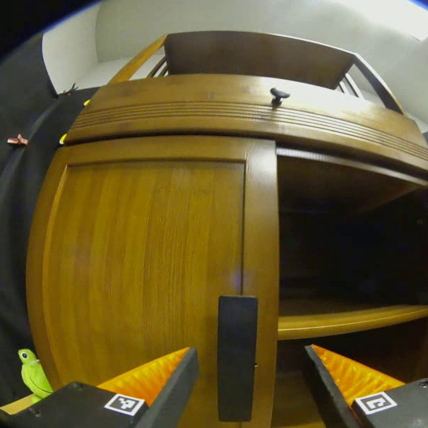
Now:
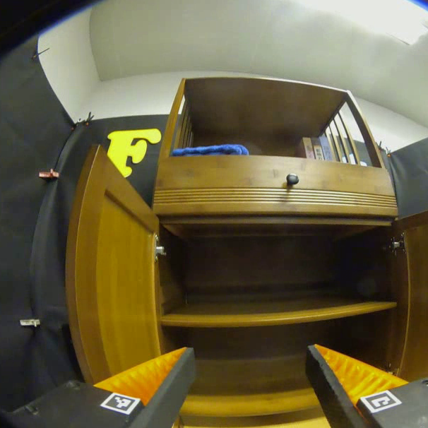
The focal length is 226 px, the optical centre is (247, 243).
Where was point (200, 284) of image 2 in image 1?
hidden
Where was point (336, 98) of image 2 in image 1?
[342, 60]
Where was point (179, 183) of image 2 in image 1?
[110, 105]
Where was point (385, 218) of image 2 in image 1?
[421, 174]
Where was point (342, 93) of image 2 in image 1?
[349, 55]
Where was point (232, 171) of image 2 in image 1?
[187, 87]
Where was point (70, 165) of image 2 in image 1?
[41, 134]
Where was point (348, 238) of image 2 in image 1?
[359, 216]
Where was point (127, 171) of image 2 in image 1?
hidden
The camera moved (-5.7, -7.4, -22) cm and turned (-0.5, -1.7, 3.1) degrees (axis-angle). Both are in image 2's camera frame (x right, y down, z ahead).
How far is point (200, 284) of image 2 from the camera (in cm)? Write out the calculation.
Match in image 1: hidden, so can't triangulate
Depth by eye ≈ 75.2 cm
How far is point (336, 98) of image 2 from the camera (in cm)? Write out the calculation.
Match in image 1: (342, 60)
Lens distortion: too large to triangulate
Depth by eye ≈ 65.6 cm
